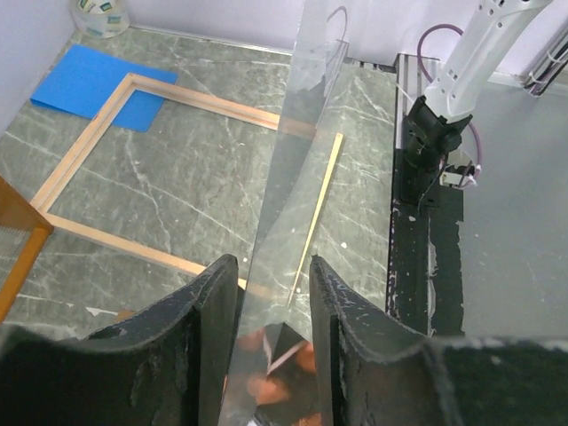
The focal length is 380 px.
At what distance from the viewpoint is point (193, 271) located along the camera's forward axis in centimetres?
57.5

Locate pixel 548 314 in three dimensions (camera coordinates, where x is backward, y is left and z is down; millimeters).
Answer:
(-583, -410, 158)

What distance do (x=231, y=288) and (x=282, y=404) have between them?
0.442 m

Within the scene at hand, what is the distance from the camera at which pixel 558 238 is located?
64.9 centimetres

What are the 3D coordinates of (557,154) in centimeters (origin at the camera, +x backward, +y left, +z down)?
(-73.7, -53.6, -11.4)

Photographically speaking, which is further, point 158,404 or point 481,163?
point 481,163

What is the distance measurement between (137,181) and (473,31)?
1.803ft

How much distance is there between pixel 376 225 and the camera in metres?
0.644

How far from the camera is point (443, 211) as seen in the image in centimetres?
66.0

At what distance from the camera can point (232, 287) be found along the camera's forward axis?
0.415ft

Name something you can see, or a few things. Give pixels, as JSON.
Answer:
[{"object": "clear pane", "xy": [289, 204]}]

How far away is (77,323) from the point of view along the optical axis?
542 millimetres

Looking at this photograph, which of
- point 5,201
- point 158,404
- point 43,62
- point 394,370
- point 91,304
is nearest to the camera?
point 394,370

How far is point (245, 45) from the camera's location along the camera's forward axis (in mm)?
843

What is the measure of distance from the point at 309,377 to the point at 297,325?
0.073 metres

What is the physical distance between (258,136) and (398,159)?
0.263m

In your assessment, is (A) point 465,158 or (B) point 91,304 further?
(A) point 465,158

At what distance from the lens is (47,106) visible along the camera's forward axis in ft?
2.379
